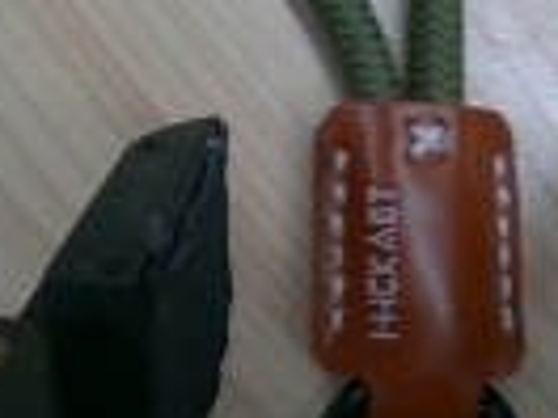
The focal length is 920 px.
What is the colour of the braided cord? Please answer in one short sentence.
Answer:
The braided cord is green.
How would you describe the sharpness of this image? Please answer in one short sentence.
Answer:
The image is rather blurry and lacks fine detail.
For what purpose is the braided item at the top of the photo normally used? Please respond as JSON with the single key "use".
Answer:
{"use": "tying, hanging or carrying things"}
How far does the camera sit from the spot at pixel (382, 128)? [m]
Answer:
0.108 metres.
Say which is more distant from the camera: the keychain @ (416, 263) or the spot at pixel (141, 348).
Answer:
The keychain @ (416, 263).
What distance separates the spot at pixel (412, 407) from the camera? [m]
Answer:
0.108 metres.
